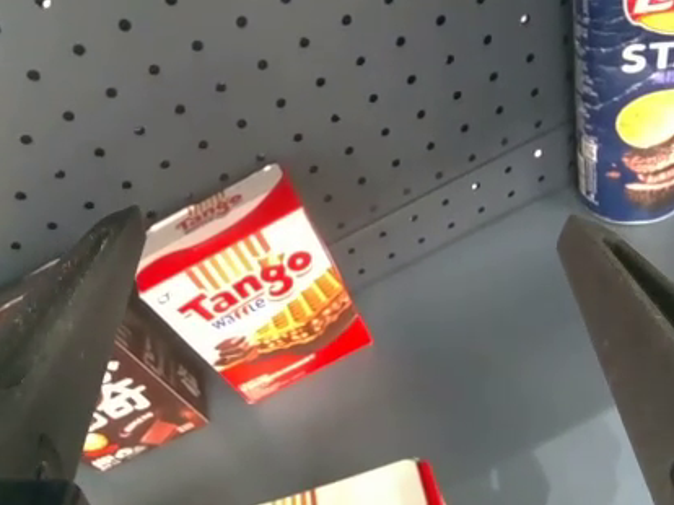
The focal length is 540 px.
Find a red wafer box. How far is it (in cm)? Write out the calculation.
Location: (253, 295)
Edges: (173, 328), (328, 249)
Span in the image = √((328 − 173)² + (328 − 249)²) = 174 px
Real span ≈ 9.9 cm
Distance from the camera = focal length × real span ÷ span in the image = 540 × 9.9 ÷ 174 = 30.7 cm
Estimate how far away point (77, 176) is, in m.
0.29
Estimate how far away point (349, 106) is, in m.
0.31
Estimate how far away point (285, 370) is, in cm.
35.9
